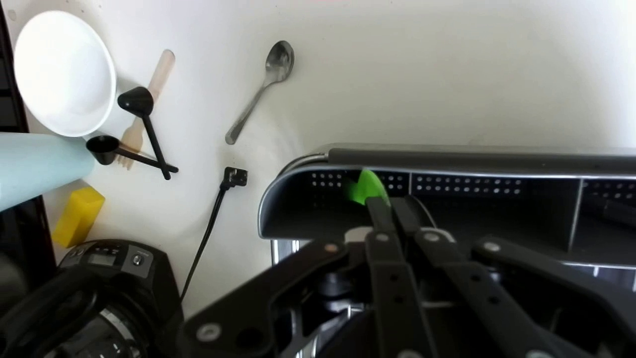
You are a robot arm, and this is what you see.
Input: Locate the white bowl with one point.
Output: (64, 74)
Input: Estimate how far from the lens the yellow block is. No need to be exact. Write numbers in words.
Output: Forty-eight centimetres.
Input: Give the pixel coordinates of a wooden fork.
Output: (161, 74)
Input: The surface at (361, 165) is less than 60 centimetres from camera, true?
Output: Yes.
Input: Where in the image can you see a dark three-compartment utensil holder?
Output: (497, 164)
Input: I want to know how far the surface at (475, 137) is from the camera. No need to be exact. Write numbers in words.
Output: Thirty-five centimetres.
